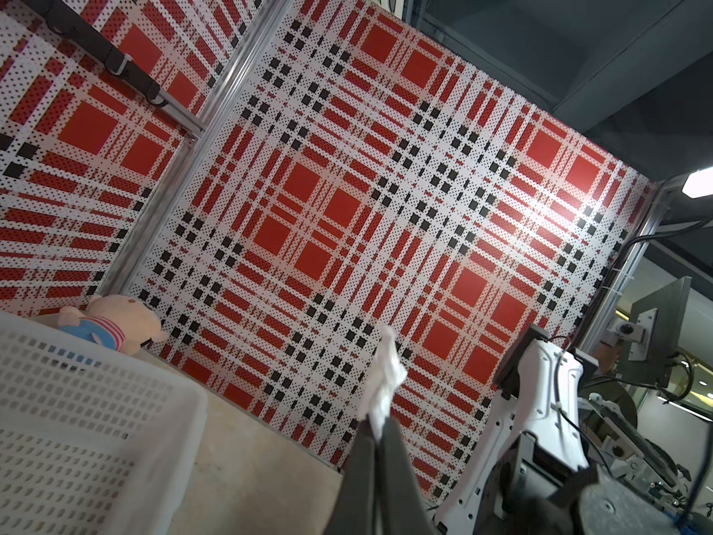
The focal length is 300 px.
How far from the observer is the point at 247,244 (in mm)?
748

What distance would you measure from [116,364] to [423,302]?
574mm

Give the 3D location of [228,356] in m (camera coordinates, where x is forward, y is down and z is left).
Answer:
(0.750, 0.202, 0.305)

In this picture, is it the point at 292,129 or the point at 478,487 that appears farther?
the point at 292,129

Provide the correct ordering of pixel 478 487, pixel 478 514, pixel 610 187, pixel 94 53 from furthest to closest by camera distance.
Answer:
1. pixel 610 187
2. pixel 94 53
3. pixel 478 487
4. pixel 478 514

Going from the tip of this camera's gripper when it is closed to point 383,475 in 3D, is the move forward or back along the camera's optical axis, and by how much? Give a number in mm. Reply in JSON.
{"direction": "back", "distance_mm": 24}

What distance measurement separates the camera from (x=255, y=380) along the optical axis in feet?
2.45

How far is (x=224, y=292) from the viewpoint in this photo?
751 millimetres

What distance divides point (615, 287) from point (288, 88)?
90.2 cm

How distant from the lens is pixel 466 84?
2.364 ft

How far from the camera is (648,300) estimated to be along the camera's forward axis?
66.0 cm

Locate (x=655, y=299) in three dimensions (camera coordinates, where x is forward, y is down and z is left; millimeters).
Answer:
(636, 68, -679)

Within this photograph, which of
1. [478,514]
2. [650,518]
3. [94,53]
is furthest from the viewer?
[94,53]

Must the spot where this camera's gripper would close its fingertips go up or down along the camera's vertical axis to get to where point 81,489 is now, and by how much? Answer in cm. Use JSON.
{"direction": "down", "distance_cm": 19.5}

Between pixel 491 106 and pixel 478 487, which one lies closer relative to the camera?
pixel 478 487

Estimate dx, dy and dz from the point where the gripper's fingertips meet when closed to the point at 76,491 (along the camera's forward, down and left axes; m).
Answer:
(0.288, 0.199, 0.338)

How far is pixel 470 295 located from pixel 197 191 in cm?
70.7

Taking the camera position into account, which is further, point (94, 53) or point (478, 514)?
point (94, 53)

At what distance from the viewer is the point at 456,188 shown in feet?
2.37

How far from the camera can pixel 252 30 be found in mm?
715

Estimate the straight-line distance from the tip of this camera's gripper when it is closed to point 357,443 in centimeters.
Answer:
1.5

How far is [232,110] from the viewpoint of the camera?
75.0 centimetres

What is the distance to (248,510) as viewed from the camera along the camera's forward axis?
1.540ft

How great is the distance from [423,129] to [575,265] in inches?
19.23

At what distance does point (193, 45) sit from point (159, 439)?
26.00 inches

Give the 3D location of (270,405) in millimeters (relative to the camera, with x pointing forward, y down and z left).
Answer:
(745, 312, 204)

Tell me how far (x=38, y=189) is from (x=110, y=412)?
0.36 metres
